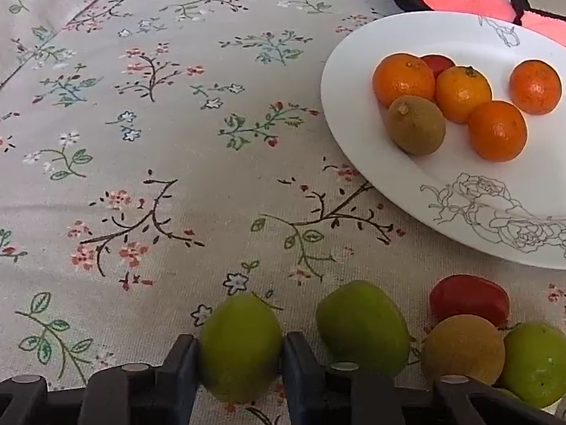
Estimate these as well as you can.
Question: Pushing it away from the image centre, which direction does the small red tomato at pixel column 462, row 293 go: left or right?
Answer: right

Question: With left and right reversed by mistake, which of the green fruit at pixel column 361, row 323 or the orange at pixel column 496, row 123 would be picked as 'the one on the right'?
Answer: the green fruit

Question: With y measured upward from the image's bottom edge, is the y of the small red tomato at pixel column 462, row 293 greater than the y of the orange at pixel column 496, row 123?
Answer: no

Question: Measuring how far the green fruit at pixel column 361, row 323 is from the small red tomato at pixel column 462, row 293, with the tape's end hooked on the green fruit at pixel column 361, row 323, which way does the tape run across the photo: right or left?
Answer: right

